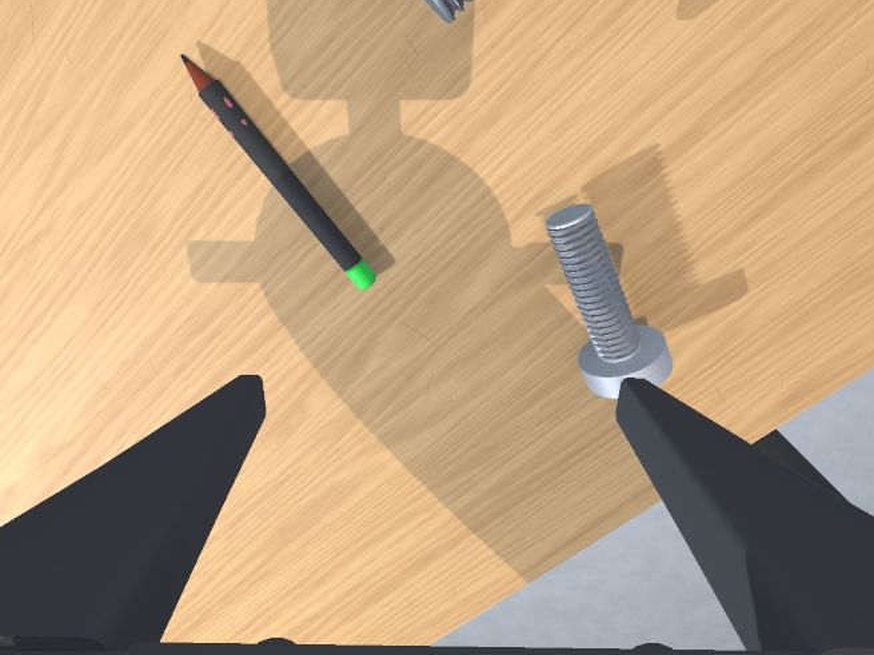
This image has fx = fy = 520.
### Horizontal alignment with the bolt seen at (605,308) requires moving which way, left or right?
right

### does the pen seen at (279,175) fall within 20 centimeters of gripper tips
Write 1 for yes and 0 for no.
1

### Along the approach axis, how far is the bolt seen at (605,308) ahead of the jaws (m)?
~0.066 meters

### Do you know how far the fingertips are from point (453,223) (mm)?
~89 millimeters

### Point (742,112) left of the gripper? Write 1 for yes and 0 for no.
0

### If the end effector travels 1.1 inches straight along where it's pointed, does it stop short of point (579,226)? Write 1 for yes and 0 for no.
1

